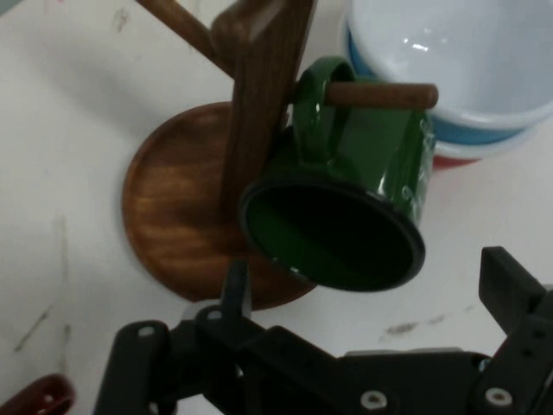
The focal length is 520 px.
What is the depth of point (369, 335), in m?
0.303
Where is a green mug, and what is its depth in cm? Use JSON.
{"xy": [333, 209], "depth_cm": 27.4}
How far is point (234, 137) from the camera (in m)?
0.223
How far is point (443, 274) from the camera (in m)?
0.327
